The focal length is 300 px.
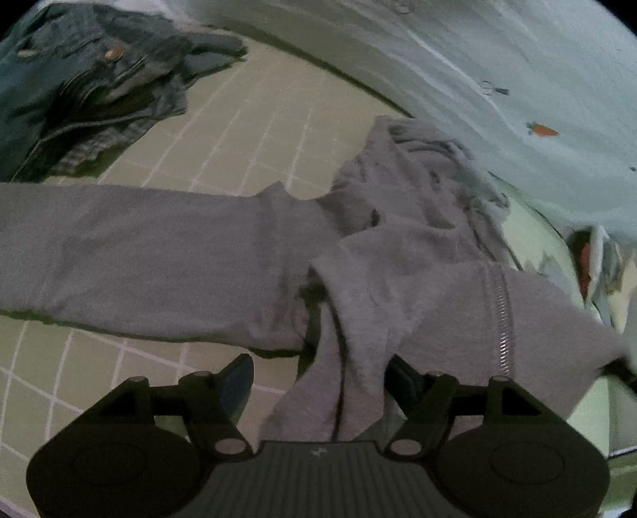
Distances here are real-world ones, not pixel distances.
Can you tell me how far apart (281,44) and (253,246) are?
393 mm

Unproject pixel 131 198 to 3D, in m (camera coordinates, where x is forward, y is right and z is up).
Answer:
(0.191, -0.146, 0.064)

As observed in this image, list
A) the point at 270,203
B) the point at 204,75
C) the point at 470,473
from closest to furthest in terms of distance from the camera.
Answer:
the point at 470,473, the point at 270,203, the point at 204,75

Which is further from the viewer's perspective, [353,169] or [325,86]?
[325,86]

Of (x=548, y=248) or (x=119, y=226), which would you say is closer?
(x=119, y=226)

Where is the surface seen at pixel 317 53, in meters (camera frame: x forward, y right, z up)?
(0.370, -0.002, 0.363)

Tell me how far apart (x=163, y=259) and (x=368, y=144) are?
28.5 cm

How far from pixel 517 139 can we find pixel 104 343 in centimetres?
60.8

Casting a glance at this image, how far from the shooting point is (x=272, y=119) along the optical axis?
304 mm

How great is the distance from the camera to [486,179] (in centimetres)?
40.6

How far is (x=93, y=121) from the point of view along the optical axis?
162 mm

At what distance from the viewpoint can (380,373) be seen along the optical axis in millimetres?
131

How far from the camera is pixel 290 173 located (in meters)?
0.277

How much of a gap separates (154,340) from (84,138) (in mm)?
179

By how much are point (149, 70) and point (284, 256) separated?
0.223 m

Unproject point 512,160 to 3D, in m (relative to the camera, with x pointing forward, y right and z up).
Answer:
(0.429, 0.361, 0.224)

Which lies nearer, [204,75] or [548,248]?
[204,75]

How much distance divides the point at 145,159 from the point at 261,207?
0.396 feet

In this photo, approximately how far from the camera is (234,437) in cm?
6.0

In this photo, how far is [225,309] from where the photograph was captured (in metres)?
0.190

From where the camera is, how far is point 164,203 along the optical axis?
0.204 m

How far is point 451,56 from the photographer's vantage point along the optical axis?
0.981ft

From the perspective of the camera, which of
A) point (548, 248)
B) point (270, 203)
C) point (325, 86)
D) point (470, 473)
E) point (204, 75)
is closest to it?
point (470, 473)
